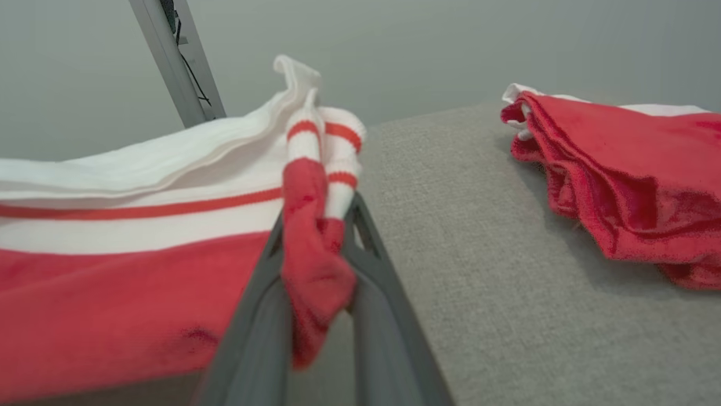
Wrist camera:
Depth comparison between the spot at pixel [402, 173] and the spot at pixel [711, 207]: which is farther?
The spot at pixel [402, 173]
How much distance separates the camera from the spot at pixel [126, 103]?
Roughly 550mm
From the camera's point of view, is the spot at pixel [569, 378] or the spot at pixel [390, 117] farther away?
The spot at pixel [390, 117]
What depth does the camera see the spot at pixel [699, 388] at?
Roughly 151mm
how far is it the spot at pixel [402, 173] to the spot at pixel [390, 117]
Roughly 390mm
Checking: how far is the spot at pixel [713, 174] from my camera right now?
Roughly 166mm
